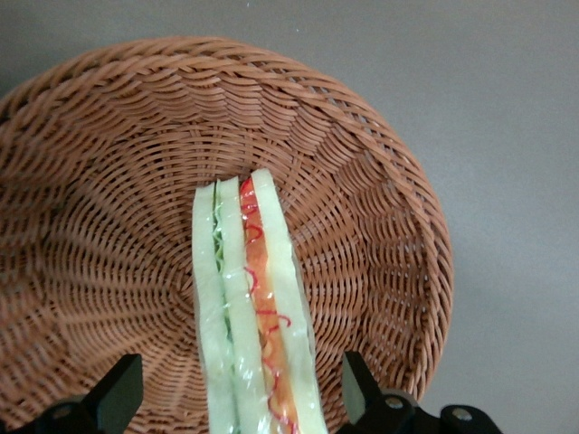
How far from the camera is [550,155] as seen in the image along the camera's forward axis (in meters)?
0.255

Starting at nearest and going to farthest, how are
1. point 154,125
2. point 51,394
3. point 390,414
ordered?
point 390,414 → point 154,125 → point 51,394

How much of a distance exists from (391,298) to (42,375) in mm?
234

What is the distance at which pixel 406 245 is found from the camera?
0.214 meters

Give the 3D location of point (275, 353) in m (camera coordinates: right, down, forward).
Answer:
(-0.007, 0.058, 0.154)

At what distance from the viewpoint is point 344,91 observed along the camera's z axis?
6.90 inches

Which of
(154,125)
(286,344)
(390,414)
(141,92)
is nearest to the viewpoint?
(390,414)

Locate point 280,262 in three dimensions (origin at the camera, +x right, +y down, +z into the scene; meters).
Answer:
(-0.005, 0.020, 0.173)

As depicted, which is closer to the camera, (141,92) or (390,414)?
(390,414)

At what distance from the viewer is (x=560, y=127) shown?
0.824 feet

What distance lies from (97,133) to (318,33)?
0.483ft

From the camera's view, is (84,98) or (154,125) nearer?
(84,98)

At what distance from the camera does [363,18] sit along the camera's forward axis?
222 mm

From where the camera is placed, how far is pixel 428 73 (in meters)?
0.233

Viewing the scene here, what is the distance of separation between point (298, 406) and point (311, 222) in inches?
4.50

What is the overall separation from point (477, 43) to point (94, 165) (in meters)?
0.260

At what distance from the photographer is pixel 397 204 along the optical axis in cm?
20.1

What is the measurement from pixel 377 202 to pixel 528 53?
0.151 meters

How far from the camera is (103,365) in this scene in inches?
9.60

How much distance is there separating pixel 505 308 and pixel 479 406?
92 millimetres

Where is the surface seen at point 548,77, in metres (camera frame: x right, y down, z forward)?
(0.178, -0.100, 0.242)

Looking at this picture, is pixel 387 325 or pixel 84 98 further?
pixel 387 325

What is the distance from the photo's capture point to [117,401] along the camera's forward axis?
4.52 inches
